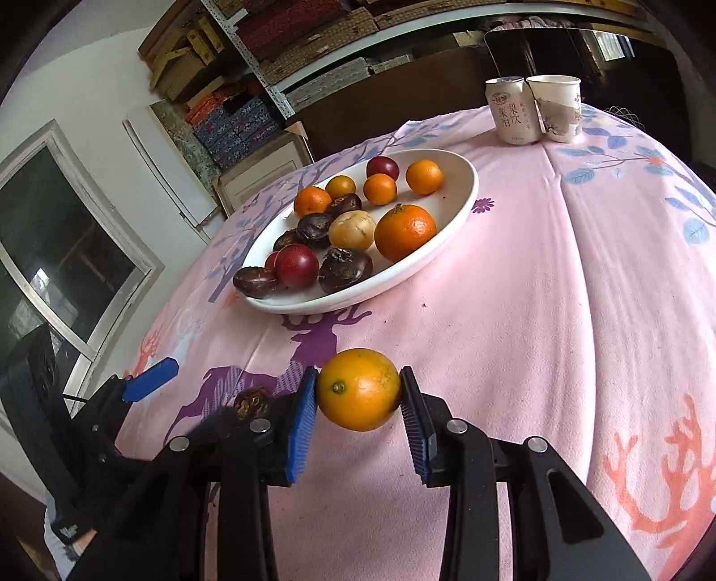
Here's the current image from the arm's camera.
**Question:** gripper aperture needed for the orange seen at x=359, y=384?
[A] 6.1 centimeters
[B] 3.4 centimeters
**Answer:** B

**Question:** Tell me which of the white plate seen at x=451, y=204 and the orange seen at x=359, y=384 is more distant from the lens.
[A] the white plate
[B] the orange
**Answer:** A

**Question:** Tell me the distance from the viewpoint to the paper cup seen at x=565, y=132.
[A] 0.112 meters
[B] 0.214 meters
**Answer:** B

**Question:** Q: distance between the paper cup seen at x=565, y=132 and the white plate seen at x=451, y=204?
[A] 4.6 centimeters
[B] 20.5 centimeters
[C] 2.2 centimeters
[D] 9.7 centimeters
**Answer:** B

